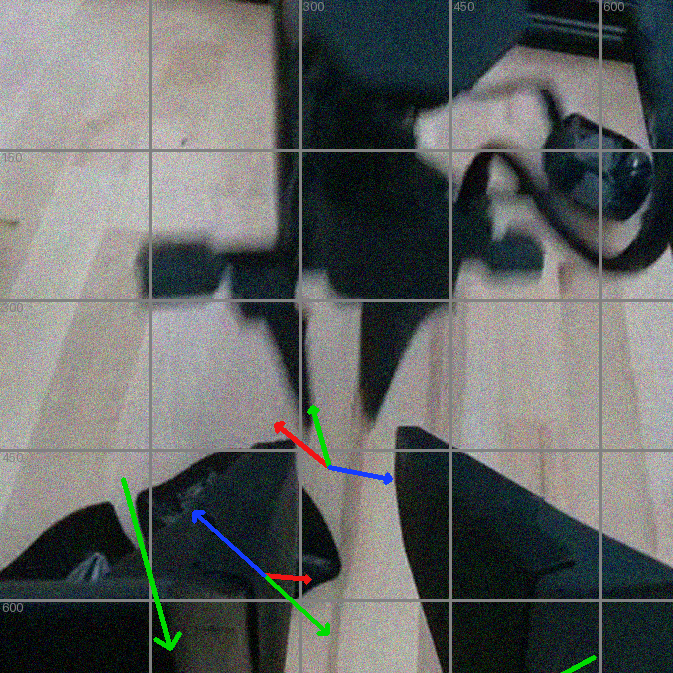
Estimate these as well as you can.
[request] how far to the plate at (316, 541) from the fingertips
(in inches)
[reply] 9.3
